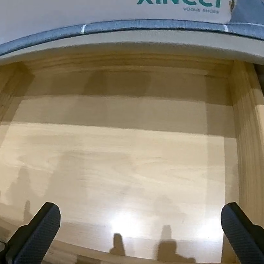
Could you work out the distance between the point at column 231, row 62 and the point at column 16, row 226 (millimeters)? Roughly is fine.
385
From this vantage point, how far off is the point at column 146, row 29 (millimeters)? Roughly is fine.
156
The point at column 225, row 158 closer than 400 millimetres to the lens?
Yes.
